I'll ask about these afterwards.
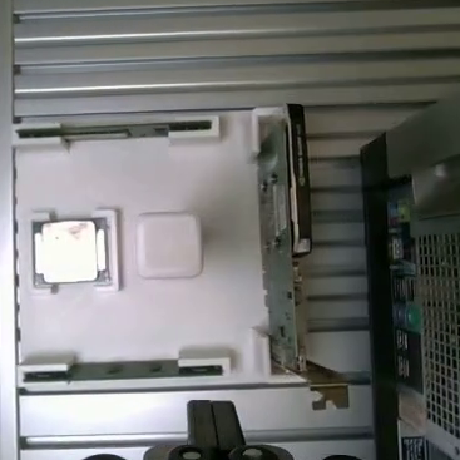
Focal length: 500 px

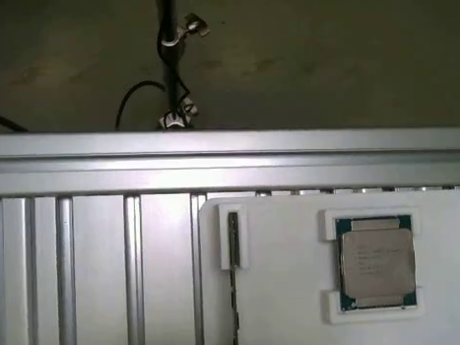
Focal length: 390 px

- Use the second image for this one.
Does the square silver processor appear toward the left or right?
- Right
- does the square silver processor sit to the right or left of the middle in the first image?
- Left
